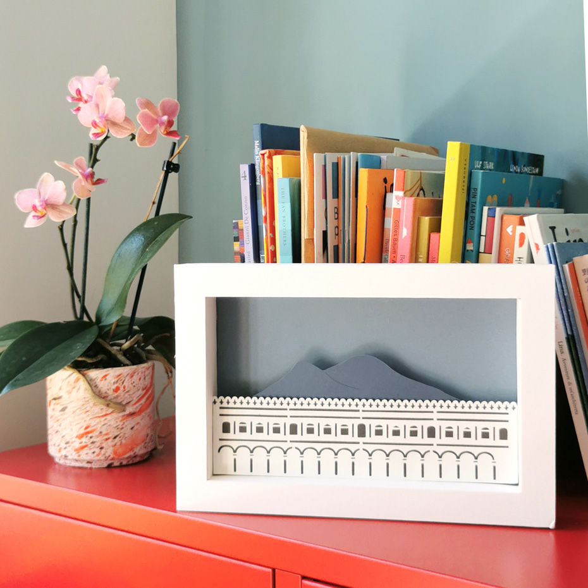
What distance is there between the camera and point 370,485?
0.67 m

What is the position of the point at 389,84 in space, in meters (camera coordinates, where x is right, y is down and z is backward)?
(0.18, -0.39, -1.11)

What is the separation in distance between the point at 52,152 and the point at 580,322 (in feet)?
3.21

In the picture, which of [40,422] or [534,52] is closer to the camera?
[534,52]

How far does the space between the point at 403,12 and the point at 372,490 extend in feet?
2.79

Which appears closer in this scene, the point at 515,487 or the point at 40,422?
the point at 515,487

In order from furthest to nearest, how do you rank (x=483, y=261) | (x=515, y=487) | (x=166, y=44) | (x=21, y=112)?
(x=166, y=44) > (x=21, y=112) > (x=483, y=261) > (x=515, y=487)

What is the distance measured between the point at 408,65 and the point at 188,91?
21.3 inches

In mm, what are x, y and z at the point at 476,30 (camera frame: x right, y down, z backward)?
(307, -443, -1006)

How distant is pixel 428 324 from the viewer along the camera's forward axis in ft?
2.31

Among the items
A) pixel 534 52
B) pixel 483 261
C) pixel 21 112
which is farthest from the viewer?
pixel 21 112

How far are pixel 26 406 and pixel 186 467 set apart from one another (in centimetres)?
58

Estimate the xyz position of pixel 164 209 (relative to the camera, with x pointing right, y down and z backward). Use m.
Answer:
(-0.30, -0.20, -1.38)

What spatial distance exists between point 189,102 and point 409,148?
2.10 feet

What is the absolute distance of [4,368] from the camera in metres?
0.75

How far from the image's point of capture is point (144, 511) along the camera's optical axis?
706 millimetres

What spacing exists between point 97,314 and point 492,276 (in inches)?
21.7

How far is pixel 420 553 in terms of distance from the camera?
1.90 ft

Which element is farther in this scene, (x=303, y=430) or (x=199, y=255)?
(x=199, y=255)

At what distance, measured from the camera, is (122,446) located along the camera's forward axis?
0.87 metres

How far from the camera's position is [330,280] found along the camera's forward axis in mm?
677

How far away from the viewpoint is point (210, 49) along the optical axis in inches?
52.7

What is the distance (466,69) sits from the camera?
1.02m
